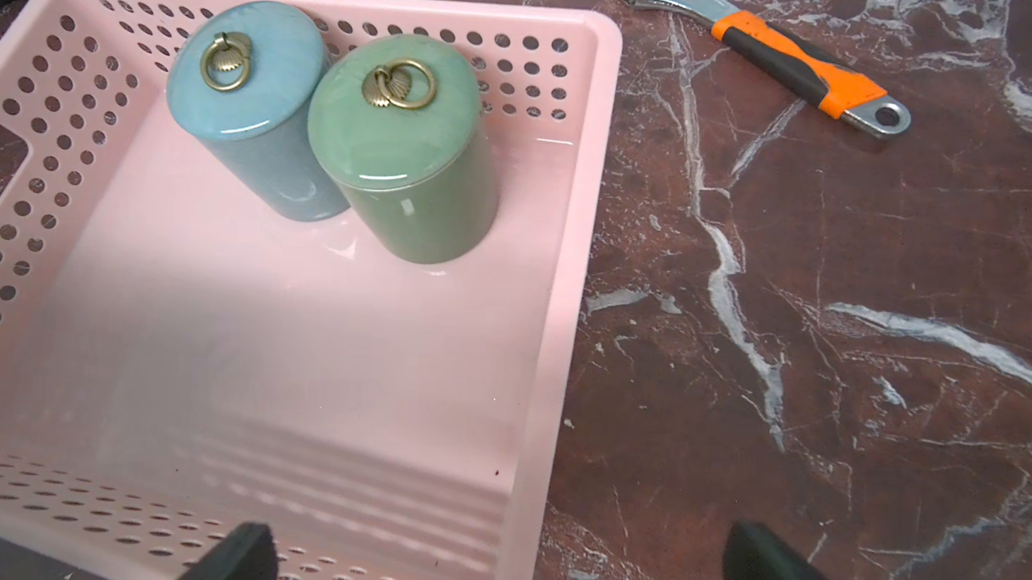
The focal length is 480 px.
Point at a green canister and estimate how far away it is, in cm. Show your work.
Location: (397, 138)
Endpoints: (322, 167), (484, 136)
Size in the image = sqrt((484 - 322)**2 + (167 - 136)**2) = 165 px
Physical size ~ 7.1 cm
Depth = focal length * physical size / size in the image = 480 * 7.1 / 165 = 20.7 cm
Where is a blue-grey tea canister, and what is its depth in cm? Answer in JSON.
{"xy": [247, 71], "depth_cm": 21.7}
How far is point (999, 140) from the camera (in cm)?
26.8
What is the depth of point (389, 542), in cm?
22.7
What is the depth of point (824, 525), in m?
0.21
